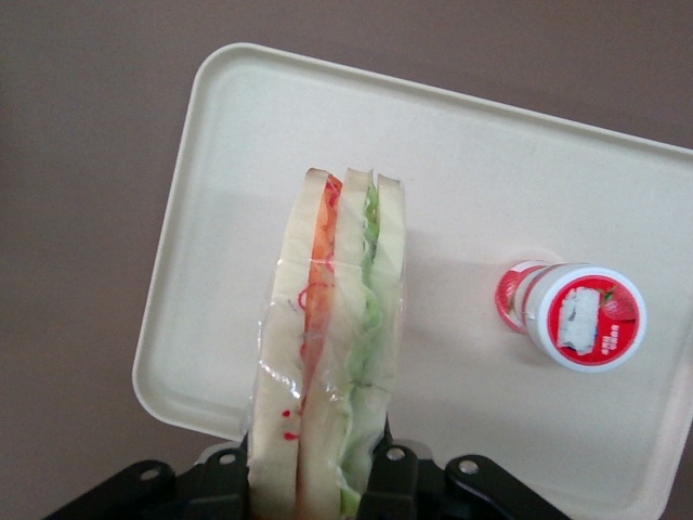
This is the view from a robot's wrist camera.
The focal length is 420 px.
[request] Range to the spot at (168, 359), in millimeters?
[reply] Approximately 301 mm.
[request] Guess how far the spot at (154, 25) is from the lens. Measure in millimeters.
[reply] Approximately 288 mm.
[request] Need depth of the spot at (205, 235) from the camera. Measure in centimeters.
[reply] Approximately 29.4 cm.
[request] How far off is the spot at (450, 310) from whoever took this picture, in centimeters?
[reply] Approximately 28.8 cm.
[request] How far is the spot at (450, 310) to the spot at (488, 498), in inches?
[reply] Approximately 7.8 in.
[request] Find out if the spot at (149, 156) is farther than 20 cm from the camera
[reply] Yes.
